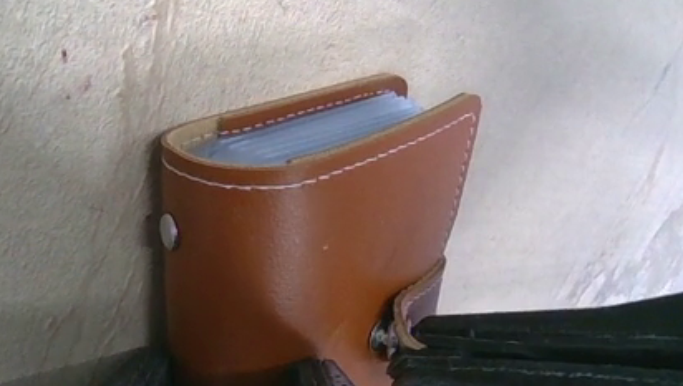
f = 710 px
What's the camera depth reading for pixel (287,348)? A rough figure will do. about 14 cm
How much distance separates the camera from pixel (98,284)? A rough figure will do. about 13 cm
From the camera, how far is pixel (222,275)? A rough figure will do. about 13 cm
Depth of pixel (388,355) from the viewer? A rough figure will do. about 16 cm
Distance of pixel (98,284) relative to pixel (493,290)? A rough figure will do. about 19 cm
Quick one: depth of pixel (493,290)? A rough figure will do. about 28 cm
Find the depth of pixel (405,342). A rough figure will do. about 15 cm
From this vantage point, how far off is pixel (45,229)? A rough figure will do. about 11 cm
